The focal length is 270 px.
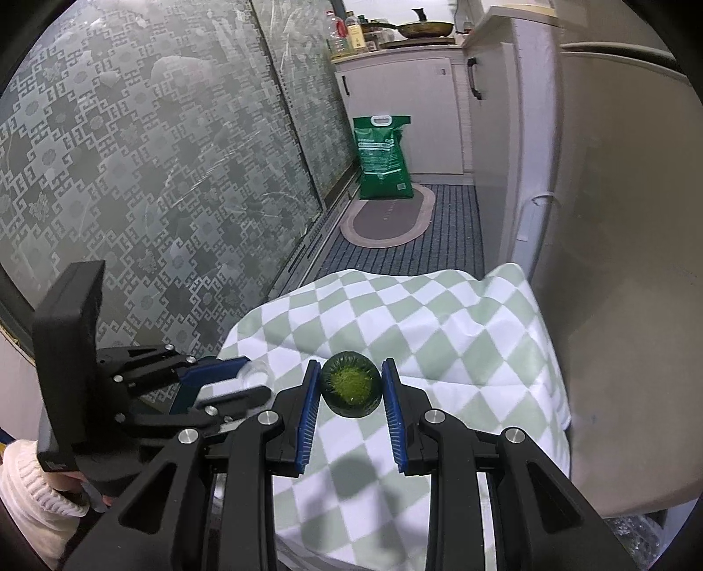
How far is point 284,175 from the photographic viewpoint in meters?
0.790

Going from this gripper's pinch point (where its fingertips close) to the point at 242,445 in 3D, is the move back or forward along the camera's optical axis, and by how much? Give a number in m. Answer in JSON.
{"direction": "back", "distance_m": 0.065}

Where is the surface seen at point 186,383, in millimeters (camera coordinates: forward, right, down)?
(164, -120, 64)

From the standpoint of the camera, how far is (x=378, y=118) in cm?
106.3

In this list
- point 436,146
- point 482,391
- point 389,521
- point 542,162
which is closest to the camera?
point 389,521

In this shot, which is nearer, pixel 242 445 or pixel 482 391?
pixel 242 445

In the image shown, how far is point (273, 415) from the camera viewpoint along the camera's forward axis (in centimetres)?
7.9

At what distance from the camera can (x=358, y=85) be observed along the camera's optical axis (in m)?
0.967

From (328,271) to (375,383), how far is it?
2.951 feet

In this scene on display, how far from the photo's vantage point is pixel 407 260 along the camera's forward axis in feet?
3.068

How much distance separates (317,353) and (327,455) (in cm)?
8.7

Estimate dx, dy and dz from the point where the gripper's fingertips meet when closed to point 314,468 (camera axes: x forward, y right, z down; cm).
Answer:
(3.1, -2.6, 8.4)

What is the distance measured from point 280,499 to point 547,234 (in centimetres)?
48.8

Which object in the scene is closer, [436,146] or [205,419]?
[205,419]

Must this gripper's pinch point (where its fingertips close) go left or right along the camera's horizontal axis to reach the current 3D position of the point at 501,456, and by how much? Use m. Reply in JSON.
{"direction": "right", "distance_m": 0.044}

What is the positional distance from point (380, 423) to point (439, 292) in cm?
12.6

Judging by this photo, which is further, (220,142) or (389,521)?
(220,142)

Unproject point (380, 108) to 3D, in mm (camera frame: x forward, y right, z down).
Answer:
(1035, 139, -881)

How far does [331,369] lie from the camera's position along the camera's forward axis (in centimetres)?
10.9

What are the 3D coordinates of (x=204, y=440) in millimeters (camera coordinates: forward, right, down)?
(67, -46, 45)

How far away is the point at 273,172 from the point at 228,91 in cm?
30.2

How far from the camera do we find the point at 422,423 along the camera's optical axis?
0.251 ft

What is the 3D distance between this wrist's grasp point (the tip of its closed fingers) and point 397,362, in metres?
0.081

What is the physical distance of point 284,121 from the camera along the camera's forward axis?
73.6cm

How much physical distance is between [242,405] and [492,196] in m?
0.661

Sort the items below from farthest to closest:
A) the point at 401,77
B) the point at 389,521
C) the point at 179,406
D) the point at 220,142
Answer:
the point at 401,77 → the point at 220,142 → the point at 179,406 → the point at 389,521

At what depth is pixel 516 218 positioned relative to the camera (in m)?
0.397
